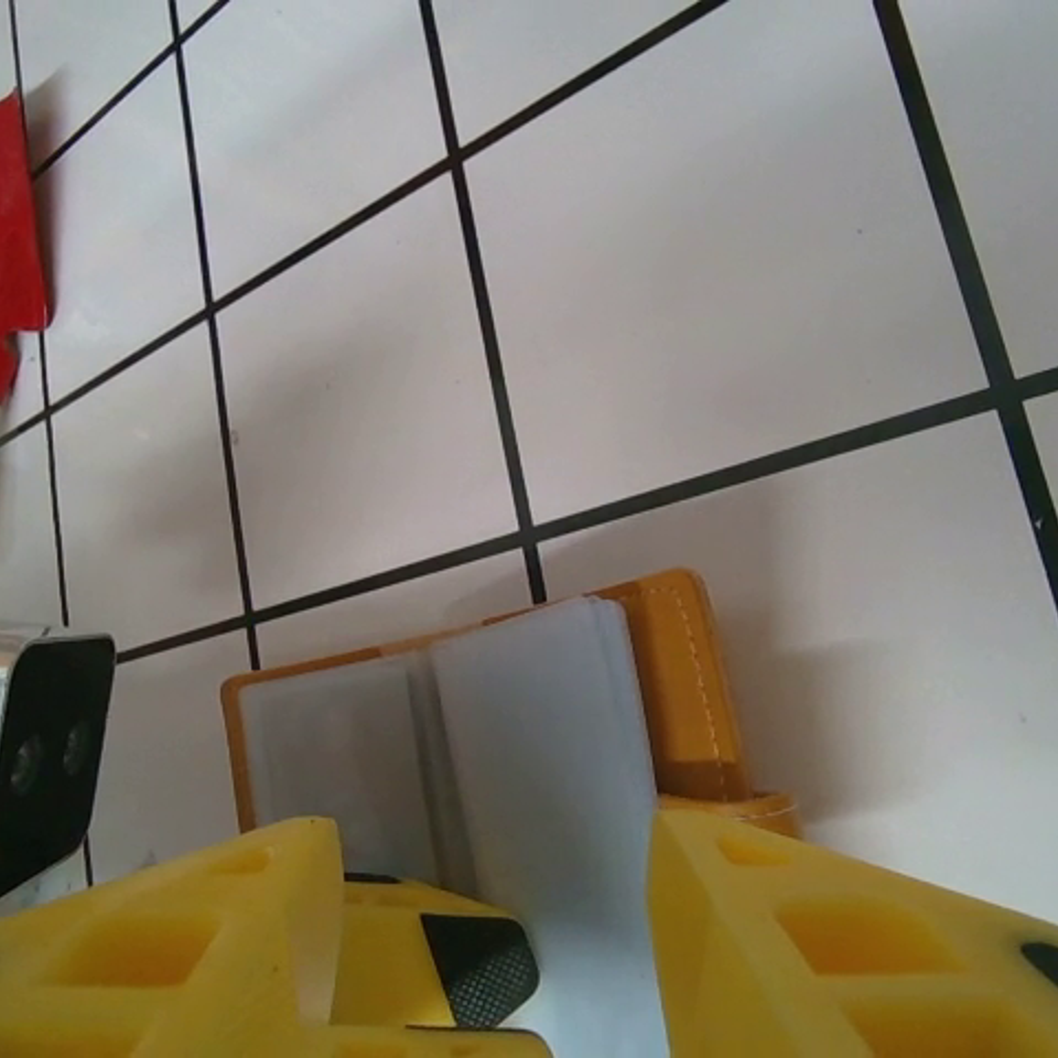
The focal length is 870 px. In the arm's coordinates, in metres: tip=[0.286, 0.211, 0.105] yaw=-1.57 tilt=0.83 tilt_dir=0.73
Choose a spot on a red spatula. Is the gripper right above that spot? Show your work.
Red spatula: pixel (3, 298)
Where the gripper would land: (734, 773)
Error right in the image ≈ -0.287 m
Error up in the image ≈ 0.160 m
Image right, in the arm's axes = (cos(yaw), sin(yaw)) = (cos(-1.57), sin(-1.57)) = (0.001, -1.000)
Image up, in the arm's axes = (-sin(yaw), cos(yaw)) = (1.000, 0.001)
Move = error right × image right + error up × image up = -0.287 × (0.001, -1.000) + 0.160 × (1.000, 0.001) = (0.160, 0.287) m
Target = tip + move = (0.286, 0.211) + (0.160, 0.287) = (0.446, 0.498) m
Distance to move = √(0.160² + 0.287²) = 0.329 m
Lined up (within 0.02 m)? 0.329 ≥ 0.02, so no
